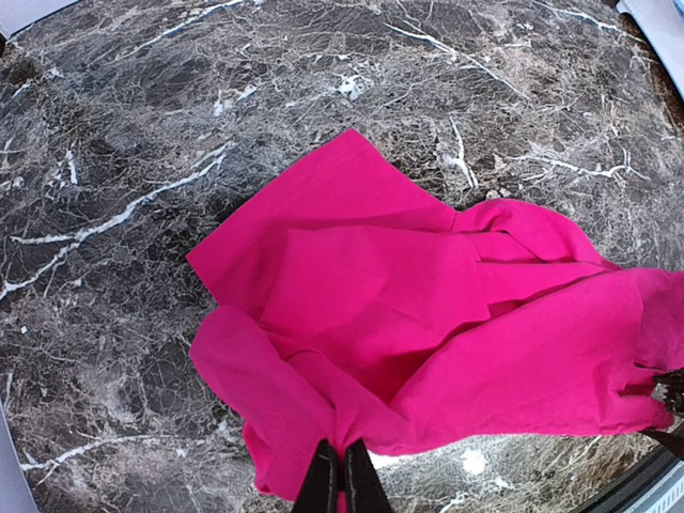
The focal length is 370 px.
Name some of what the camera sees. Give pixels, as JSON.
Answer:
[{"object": "cloth", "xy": [363, 420]}]

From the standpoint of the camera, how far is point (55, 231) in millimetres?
260

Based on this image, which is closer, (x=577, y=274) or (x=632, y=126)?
(x=577, y=274)

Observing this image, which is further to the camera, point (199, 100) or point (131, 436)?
point (199, 100)

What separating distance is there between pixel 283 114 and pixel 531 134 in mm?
240

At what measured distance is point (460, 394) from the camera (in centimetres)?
23.7

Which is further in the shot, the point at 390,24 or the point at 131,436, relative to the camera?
the point at 390,24

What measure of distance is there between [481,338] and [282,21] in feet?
1.109

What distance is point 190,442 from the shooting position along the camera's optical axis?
24.4 centimetres

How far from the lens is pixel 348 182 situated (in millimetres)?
282

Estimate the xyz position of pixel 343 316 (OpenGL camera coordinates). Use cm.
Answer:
(0.7, -4.1, -25.0)

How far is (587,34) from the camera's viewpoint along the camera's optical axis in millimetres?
357

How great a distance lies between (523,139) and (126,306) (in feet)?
1.260

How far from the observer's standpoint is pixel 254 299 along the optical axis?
10.13 inches

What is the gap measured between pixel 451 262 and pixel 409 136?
0.392 ft

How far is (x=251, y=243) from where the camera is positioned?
269 mm

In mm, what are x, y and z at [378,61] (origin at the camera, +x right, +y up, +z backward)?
(43, 185, -311)

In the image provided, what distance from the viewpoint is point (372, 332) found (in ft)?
0.810
